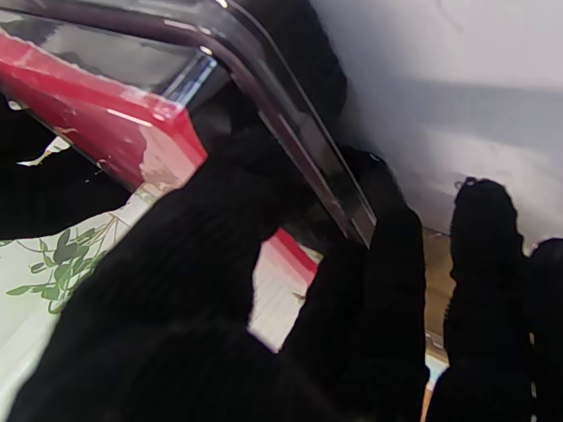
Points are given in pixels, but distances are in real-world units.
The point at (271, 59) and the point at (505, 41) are 2.3 in apart.
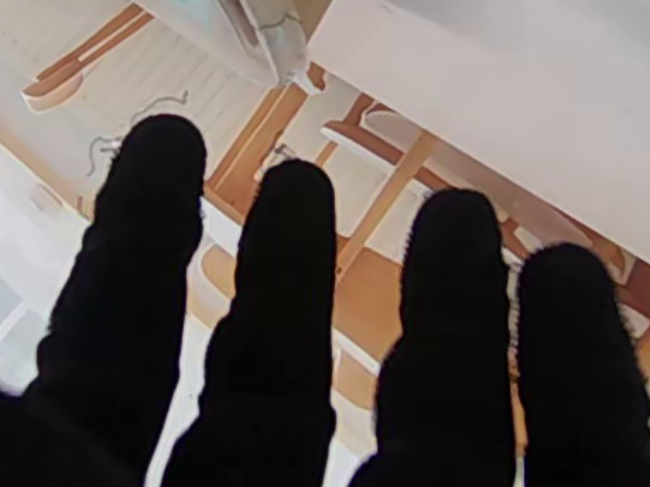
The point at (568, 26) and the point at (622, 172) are 3.5 in apart.
